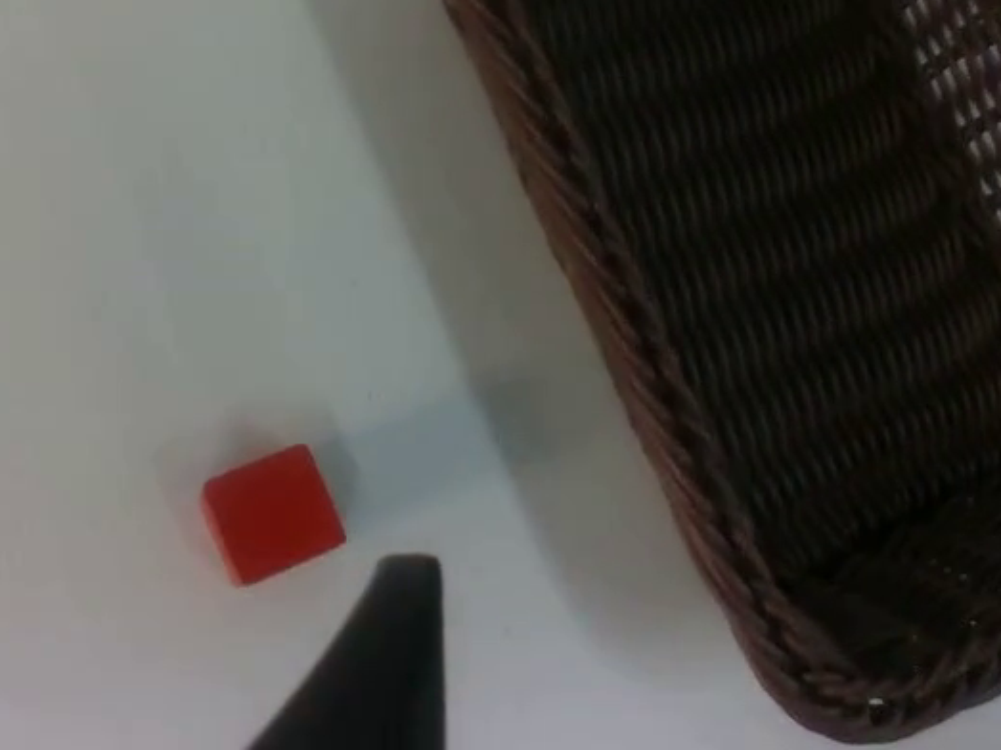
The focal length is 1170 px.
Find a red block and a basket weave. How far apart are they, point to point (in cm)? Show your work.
Red block: pixel (270, 511), depth ≈ 30.0 cm
Basket weave: pixel (778, 60), depth ≈ 40.0 cm
Gap in the image plane ≈ 20.6 cm
Depth gap = 40.0 - 30.0 = 10.0 cm
Distance = √(gap in the image plane² + depth gap²) = √(20.6² + 10.0²) = 22.9 cm
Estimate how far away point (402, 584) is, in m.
0.139
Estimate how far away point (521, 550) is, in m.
0.344
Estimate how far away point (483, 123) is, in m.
0.377
